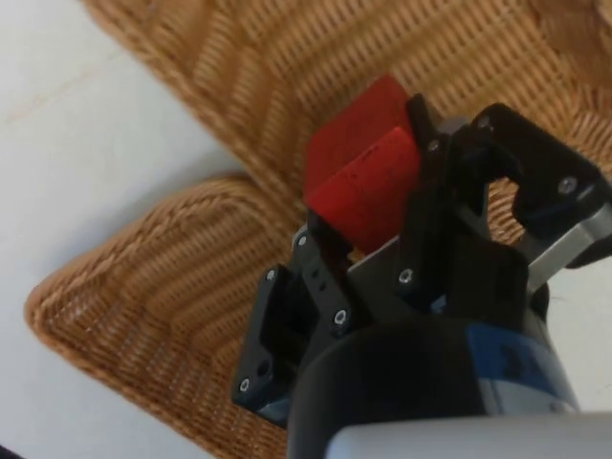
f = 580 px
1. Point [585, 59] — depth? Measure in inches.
About 11.7 inches.
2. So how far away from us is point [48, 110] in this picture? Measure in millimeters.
About 356 millimeters.
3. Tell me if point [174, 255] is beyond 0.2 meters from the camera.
Yep.
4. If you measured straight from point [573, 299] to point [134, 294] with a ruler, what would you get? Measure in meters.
About 0.334 meters.
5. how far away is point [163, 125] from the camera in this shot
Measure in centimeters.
About 36.0 centimeters.
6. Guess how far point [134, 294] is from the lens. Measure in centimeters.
About 43.5 centimeters.
